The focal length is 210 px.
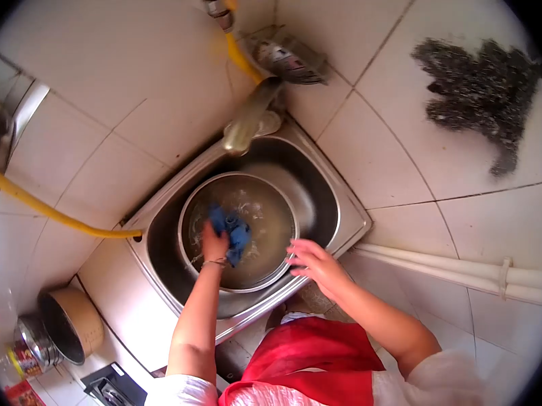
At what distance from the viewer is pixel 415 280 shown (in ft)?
1.68

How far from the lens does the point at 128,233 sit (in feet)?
1.39

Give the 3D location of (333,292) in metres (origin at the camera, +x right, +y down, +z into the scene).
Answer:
(0.115, 0.161, 0.343)

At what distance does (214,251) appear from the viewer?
0.45m

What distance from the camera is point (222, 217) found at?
1.729ft

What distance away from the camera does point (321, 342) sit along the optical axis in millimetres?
472

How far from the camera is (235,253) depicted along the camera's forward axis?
0.50 meters

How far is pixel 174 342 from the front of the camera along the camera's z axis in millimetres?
272

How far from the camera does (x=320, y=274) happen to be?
355 mm

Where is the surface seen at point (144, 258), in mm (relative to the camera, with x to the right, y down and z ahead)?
(-309, 135, 428)

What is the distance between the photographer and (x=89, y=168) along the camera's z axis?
34.0 centimetres

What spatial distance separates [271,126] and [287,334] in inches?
22.84

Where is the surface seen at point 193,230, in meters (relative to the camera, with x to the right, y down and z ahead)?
(-0.202, 0.072, 0.516)
